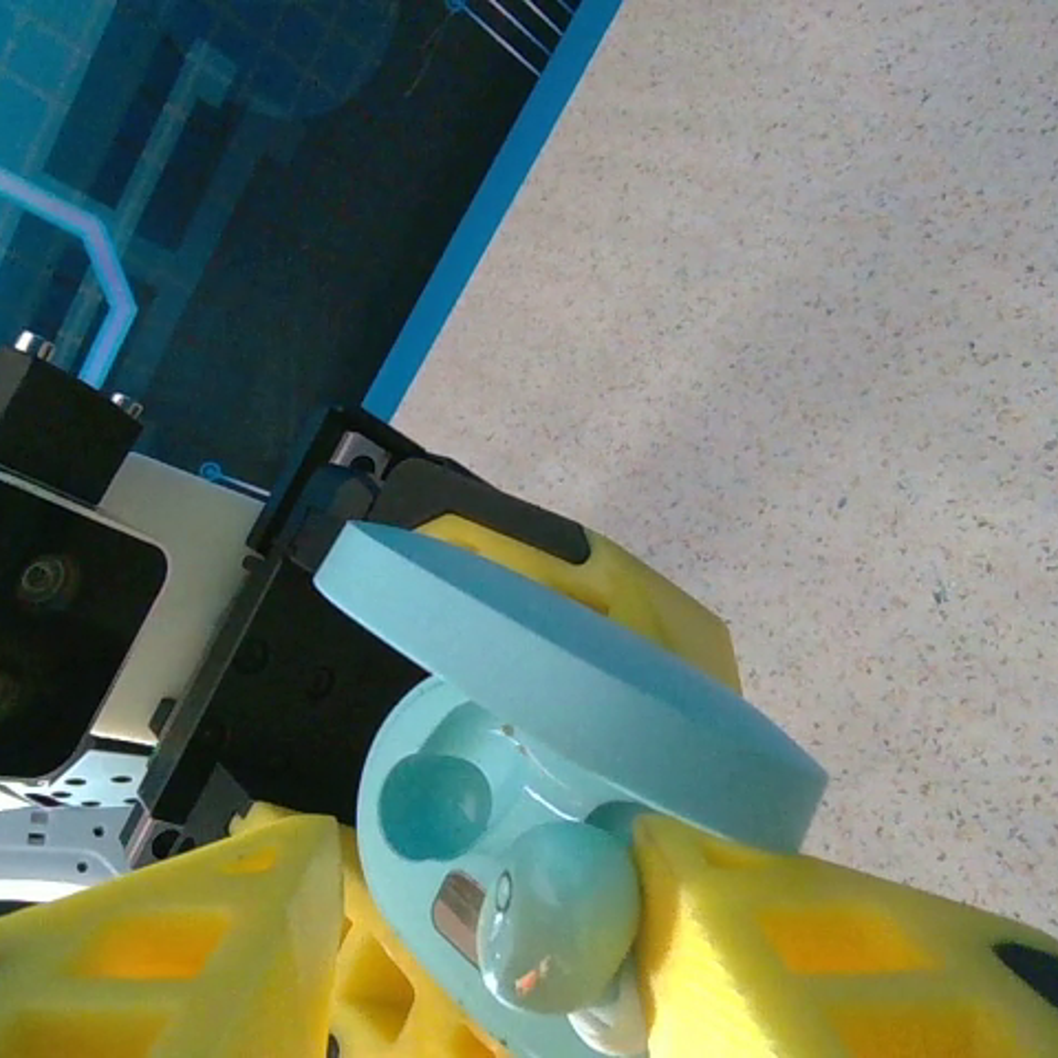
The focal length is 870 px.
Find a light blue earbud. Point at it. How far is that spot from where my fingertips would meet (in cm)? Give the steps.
Where the fingertips would meet: at (485, 858), depth ≈ 9.3 cm
Light blue earbud: at (560, 915), depth ≈ 8.0 cm
Ahead = object depth − fingertip depth = 8.0 − 9.3 = -1.3 cm
Right of the fingertips ≈ 0.7 cm
Down from the fingertips ≈ 0.0 cm
Straight-line distance = √(ahead² + right² + down²) = √((-1.3)² + 0.7² + 0.0²) = 1.5 cm
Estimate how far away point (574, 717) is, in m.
0.078
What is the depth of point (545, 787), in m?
0.097
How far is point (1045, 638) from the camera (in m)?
0.322
